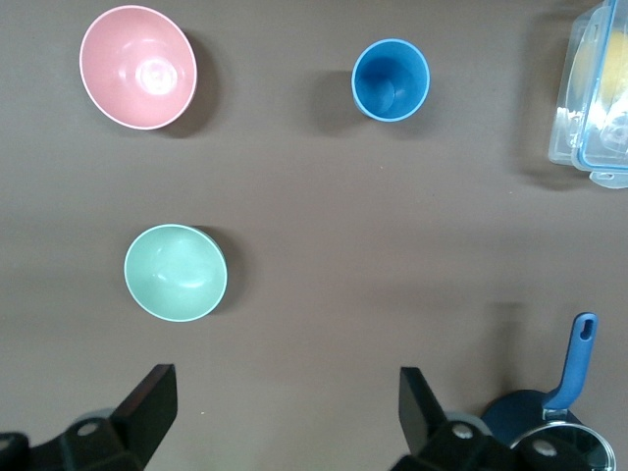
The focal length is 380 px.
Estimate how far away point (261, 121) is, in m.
0.511
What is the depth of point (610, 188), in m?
0.543
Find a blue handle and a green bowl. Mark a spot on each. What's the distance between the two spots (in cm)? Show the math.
Blue handle: at (563, 396), depth: about 51.5 cm
Green bowl: at (175, 267), depth: about 54.5 cm
Gap across the image: about 57.0 cm
Depth gap = 54.5 - 51.5 = 3.0 cm
Distance = sqrt(gap across the image^2 + depth gap^2) = sqrt(57.0^2 + 3.0^2) = 57.1 cm
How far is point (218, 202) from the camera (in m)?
0.535
